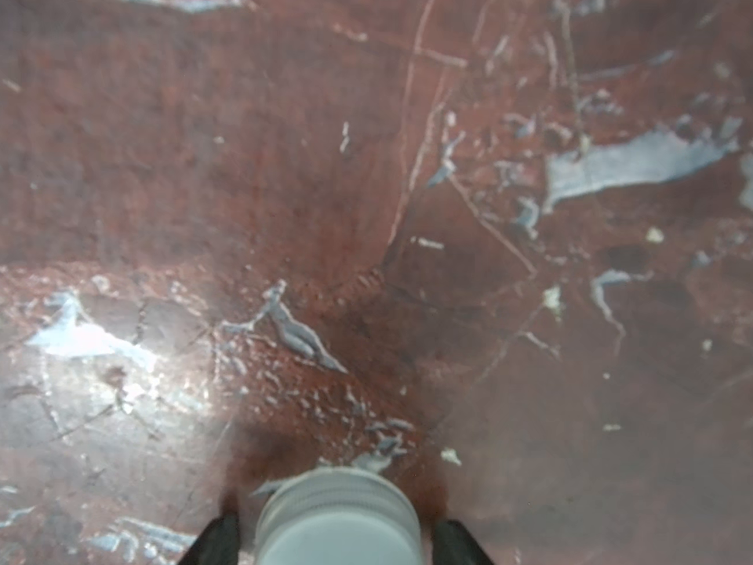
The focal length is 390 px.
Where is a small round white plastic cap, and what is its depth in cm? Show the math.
Location: (339, 551)
Endpoints: (256, 559), (422, 559)
Apparent size = 422 - 256 = 166 px
Actual size ≈ 3.7 cm
Distance = focal length × actual size / apparent size = 390 × 3.7 / 166 = 8.7 cm
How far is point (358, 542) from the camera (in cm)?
8.4
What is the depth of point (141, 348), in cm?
8.4
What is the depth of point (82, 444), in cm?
9.0
